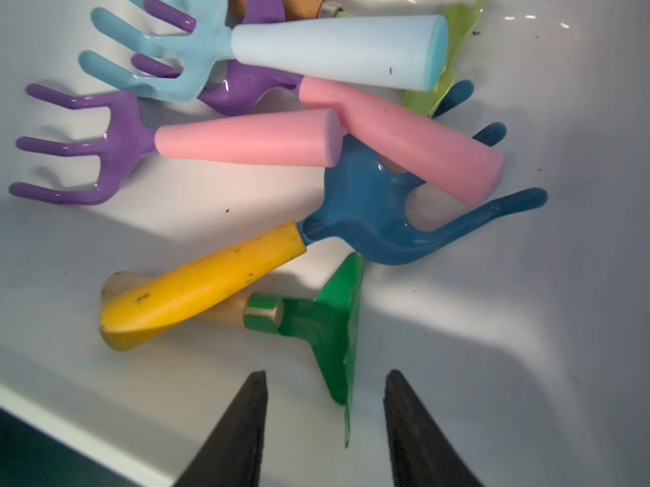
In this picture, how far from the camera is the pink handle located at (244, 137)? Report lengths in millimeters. About 138 millimeters from the camera.
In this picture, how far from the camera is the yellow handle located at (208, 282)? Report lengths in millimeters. About 131 millimeters from the camera.
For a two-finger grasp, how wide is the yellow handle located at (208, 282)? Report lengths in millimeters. Approximately 21 millimeters.
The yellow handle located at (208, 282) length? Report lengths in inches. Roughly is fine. It comes to about 4 inches.
